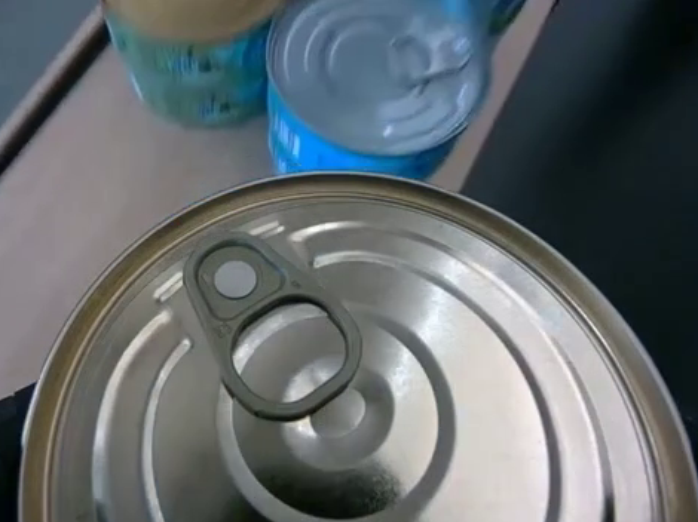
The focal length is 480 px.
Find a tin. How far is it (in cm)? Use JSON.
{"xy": [199, 80], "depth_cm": 20.1}
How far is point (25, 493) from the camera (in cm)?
6.0
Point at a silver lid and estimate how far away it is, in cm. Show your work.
Position in the image: (377, 71)
Edges: (271, 77), (486, 77)
Span in the image = 486 - 271 = 215 px
True span ≈ 8.1 cm
Distance = focal length * true span / span in the image = 480 * 8.1 / 215 = 18.1 cm
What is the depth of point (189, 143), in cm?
23.7
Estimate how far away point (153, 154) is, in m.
0.235
